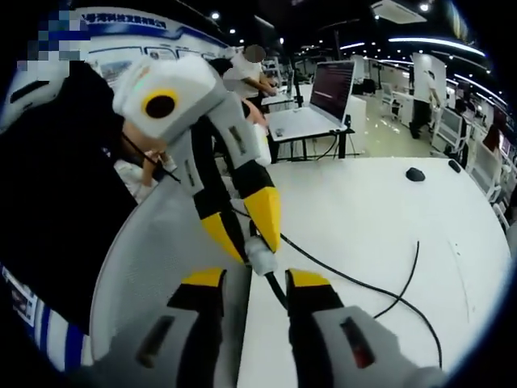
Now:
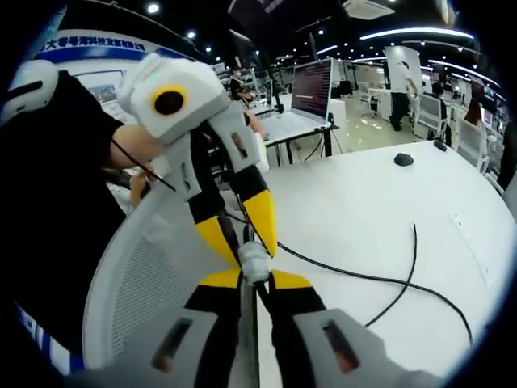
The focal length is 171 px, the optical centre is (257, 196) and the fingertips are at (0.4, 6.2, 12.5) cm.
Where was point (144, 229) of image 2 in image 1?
[153, 219]
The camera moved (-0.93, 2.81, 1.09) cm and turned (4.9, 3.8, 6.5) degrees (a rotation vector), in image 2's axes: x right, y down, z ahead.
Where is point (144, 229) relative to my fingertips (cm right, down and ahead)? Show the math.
In image 1: (153, 219)
Lens distortion: large, but it mostly cancels out here
Without the rotation = (153, 219) rotated by (-4.9, -3.8, -6.5) degrees = (139, 249)
Disparity in y = 249 - 229 = 20 px
Pixels from centre = 249 - 196 = 53 px
Depth = (focal length × move down - pixels from centre × move ahead) / disparity = (171 × 2.81 - 53 × 1.09) / 20 = (480.51 - 57.77) / 20 = 422.74 / 20 = 21.1 cm
Right of the camera ≈ -17.0 cm
Down from the camera ≈ 5.0 cm
Offset = (right, down, depth) - fingertips = (-17.0, 5.0, 21.1) - (0.4, 6.2, 12.5) = (-17.4, -1.2, 8.6) cm
Between the fingers? no
